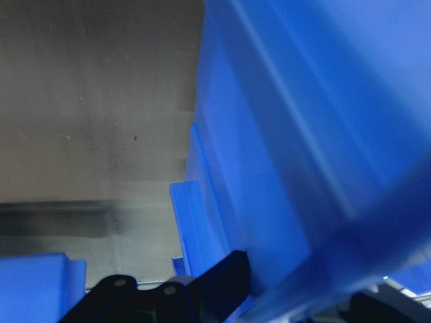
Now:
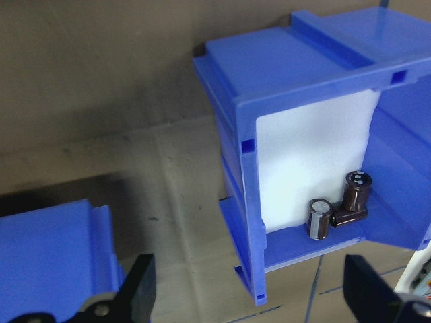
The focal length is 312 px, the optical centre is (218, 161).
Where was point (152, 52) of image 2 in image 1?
out of view
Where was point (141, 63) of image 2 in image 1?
out of view
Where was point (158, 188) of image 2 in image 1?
[74, 97]
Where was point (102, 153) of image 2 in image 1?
out of view
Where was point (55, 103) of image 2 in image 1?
out of view
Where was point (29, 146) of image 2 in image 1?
out of view
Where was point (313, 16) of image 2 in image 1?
out of view
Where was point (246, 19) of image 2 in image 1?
out of view
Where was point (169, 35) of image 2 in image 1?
out of view
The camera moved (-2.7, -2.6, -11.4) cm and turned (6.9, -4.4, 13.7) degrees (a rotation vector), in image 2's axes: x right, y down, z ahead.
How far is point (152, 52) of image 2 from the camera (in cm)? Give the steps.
In image 1: out of view, so can't triangulate
Depth by eye ~ 27.1 cm
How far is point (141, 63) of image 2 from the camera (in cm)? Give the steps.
In image 1: out of view, so can't triangulate
Depth by eye ~ 27.5 cm
